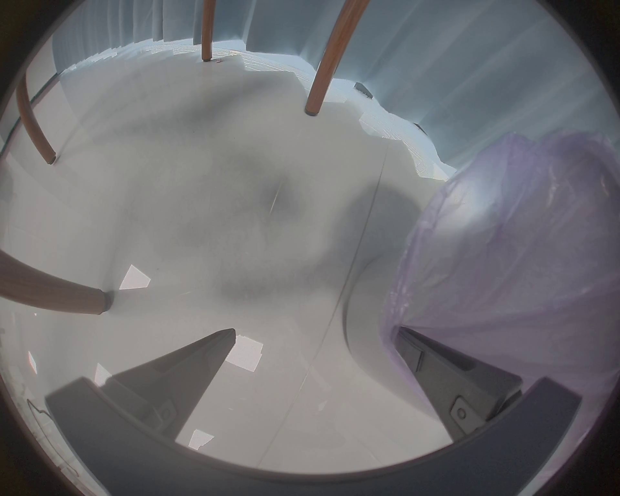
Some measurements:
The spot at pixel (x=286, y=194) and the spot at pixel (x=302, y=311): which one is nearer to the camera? spot at pixel (x=302, y=311)
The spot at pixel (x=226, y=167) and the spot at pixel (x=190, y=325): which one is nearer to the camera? spot at pixel (x=190, y=325)
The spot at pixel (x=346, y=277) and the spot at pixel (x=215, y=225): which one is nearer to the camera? spot at pixel (x=215, y=225)
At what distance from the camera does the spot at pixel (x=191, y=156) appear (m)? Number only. 0.175
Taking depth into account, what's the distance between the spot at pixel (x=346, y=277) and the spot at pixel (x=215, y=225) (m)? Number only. 0.167
